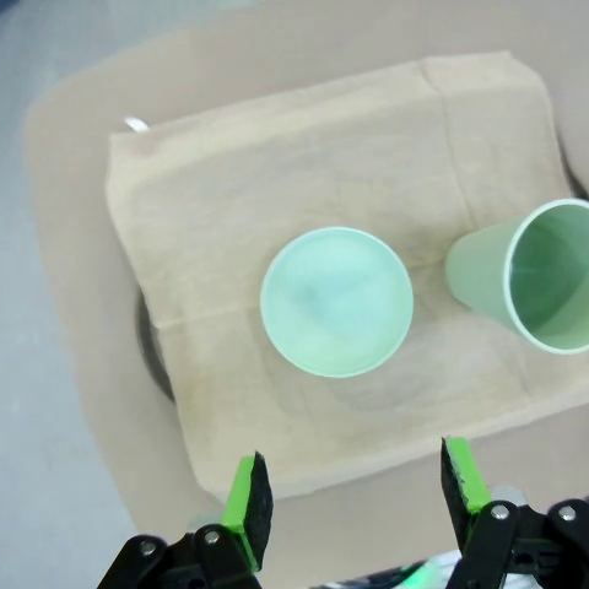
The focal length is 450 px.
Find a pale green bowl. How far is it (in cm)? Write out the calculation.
Location: (338, 288)
Endpoints: (260, 302), (412, 302)
Span in pixels = 412 - 260 = 152 px
True span ~ 12.9 cm
Depth = focal length * true span / span in pixels = 450 * 12.9 / 152 = 38.2 cm
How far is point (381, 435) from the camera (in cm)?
42.5
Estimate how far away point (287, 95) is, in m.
0.384
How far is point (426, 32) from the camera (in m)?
0.389
